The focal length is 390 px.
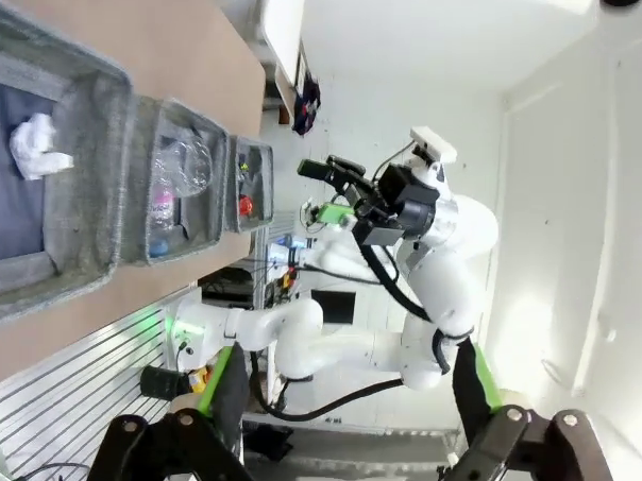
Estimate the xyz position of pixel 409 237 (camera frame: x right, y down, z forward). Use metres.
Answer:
(0.123, -0.005, 0.527)

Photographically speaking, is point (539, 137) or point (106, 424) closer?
point (106, 424)

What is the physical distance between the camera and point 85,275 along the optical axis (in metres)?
0.35

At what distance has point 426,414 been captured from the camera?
12.200ft

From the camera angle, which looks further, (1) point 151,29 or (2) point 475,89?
(2) point 475,89

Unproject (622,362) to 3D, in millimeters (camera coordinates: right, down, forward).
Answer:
(1531, 612, 1457)

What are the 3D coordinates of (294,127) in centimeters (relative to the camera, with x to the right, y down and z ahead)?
(-19.2, -82.3, 273.4)

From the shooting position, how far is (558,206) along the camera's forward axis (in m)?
2.39

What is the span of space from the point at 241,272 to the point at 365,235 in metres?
2.12

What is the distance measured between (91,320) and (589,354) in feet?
7.70

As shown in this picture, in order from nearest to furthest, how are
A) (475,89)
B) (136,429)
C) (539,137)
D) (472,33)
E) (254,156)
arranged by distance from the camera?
(136,429), (254,156), (472,33), (539,137), (475,89)

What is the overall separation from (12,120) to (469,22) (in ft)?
9.28

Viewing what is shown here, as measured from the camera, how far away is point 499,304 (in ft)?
10.83

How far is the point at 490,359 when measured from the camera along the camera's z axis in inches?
128.86

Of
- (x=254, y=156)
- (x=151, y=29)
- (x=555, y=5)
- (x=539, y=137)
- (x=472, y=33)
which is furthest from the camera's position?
(x=539, y=137)

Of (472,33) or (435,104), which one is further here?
(435,104)

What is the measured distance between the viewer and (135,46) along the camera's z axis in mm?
459

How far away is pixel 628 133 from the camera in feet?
5.08

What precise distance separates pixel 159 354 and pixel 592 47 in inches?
111.66

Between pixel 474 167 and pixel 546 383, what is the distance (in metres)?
2.15

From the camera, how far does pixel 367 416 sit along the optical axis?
12.520 feet

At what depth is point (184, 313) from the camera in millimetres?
987

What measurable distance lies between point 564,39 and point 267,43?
7.431 feet
